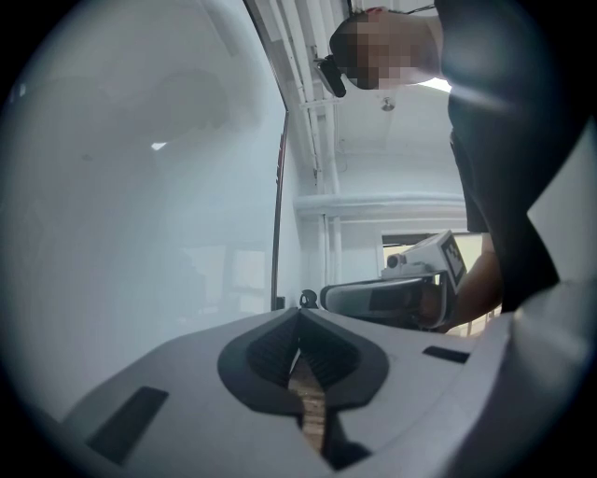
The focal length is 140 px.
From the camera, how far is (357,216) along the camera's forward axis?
200.2 cm

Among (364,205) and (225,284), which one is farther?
(364,205)

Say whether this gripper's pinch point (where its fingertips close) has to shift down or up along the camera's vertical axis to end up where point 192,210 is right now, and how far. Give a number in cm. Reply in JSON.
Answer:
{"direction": "up", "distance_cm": 7.9}

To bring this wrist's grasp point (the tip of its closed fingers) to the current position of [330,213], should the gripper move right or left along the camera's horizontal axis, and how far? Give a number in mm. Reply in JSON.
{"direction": "right", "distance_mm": 399}

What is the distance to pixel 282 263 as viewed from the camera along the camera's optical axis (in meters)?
1.301

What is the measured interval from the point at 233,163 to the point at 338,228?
1.807m

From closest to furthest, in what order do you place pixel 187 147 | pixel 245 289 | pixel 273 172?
pixel 187 147
pixel 245 289
pixel 273 172

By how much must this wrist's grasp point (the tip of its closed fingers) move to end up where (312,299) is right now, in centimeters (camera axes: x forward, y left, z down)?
(131.9, -12.4, 58.3)

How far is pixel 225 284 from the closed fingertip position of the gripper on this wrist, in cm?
9.5

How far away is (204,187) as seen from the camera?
0.115m

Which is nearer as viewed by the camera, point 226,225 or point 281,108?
point 226,225

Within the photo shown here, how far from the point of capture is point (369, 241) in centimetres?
189.6

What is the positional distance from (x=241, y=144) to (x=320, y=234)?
1749 mm

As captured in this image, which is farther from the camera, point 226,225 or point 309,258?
point 309,258

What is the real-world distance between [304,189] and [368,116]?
1.566m

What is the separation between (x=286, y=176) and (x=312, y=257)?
3.763 ft

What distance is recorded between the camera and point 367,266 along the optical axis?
1816 millimetres

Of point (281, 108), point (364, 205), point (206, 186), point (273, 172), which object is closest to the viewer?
point (206, 186)

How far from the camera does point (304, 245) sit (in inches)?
82.39

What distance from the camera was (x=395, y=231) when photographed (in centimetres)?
188.1

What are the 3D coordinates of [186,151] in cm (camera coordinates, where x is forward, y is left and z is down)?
(8.9, 9.6, -7.5)

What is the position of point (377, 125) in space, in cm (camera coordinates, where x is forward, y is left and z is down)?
(172.7, -124.9, -183.6)

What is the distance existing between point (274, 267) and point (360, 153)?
2.632m

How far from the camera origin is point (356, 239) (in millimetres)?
1931

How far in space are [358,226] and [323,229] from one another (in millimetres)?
554

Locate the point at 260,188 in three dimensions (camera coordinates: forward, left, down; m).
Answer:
(0.226, 0.066, -0.087)

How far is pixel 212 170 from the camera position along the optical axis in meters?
0.122
